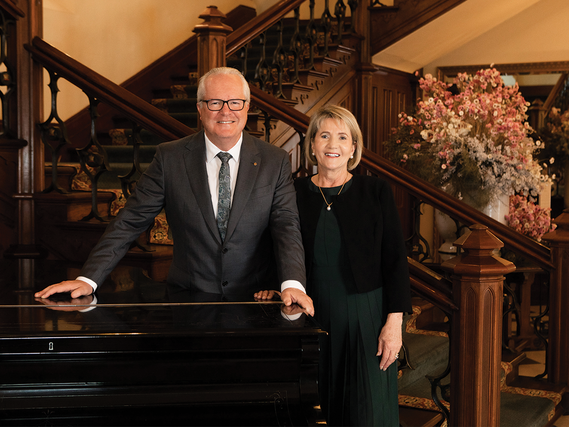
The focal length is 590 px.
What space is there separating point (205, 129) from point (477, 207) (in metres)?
2.84

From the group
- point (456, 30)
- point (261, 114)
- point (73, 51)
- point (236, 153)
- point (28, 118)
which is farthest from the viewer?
point (456, 30)

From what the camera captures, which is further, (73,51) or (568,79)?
(568,79)

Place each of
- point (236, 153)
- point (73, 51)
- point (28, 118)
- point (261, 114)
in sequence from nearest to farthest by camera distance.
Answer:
1. point (236, 153)
2. point (28, 118)
3. point (261, 114)
4. point (73, 51)

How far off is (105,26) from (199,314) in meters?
4.86

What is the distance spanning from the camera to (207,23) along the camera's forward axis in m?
3.16

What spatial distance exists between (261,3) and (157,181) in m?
6.20

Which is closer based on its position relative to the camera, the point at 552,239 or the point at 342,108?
the point at 342,108

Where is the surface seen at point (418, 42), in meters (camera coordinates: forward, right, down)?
(6.37, 1.44, -1.84)

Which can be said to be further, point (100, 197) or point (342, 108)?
point (100, 197)

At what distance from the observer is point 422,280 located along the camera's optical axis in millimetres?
2498

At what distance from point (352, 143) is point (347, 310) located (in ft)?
1.89

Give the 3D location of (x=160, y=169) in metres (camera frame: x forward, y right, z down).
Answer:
(1.99, -0.42, -0.15)

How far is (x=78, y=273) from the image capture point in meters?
2.20

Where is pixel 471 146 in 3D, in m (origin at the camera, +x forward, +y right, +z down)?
(4.16, 1.31, -0.47)

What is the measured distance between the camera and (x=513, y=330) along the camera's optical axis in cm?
564

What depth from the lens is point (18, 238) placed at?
317 cm

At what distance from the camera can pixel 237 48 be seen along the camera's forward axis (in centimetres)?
340

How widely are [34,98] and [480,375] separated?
2.60 m

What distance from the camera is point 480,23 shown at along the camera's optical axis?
654 centimetres

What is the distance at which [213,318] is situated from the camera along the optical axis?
4.88ft

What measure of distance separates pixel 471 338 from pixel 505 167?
2149 millimetres

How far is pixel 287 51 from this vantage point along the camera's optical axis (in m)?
5.18
